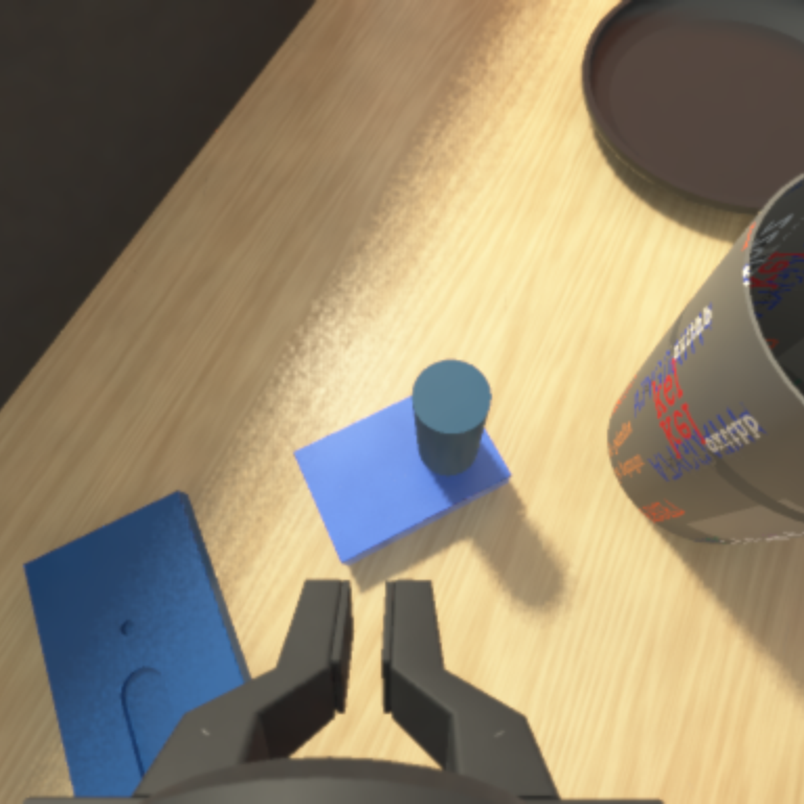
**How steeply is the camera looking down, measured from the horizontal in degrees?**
69°

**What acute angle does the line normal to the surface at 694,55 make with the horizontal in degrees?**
90°

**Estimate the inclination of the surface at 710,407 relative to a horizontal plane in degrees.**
89°

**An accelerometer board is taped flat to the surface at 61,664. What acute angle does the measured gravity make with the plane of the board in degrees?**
90°

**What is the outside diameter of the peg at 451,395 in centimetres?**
3 cm

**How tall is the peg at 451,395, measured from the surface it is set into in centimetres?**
6 cm

